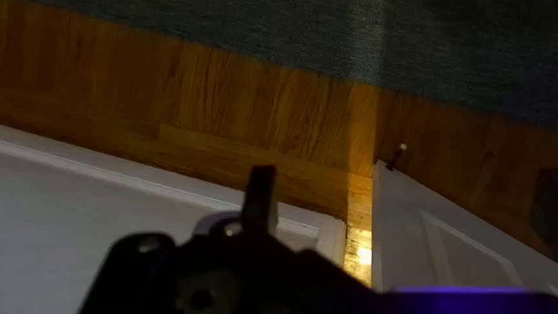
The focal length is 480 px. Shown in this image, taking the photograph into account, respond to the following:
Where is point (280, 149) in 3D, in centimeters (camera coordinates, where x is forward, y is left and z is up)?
(144.4, -0.8, 2.4)

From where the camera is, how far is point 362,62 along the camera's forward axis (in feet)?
4.357

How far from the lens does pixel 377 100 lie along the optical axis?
4.425ft

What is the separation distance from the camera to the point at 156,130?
150.6 centimetres

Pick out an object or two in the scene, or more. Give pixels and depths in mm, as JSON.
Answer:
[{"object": "wooden floor", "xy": [114, 60], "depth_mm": 1473}, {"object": "door", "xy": [403, 236], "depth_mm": 944}]

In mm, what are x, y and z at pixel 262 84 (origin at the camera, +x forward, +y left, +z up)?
(1403, 46, 212)

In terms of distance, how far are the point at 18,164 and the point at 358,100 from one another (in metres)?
0.977

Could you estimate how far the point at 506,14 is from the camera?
121.9cm

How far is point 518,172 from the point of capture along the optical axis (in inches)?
52.37

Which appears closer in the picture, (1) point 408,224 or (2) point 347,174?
(1) point 408,224

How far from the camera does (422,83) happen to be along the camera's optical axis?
4.303 feet

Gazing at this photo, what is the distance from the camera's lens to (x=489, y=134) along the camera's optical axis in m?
1.315

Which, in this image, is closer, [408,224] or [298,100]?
[408,224]

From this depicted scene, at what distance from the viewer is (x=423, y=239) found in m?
0.976

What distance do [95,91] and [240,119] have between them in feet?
1.507

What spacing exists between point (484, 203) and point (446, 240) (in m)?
0.400

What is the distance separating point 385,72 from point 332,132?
231 millimetres

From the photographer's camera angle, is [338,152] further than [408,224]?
Yes
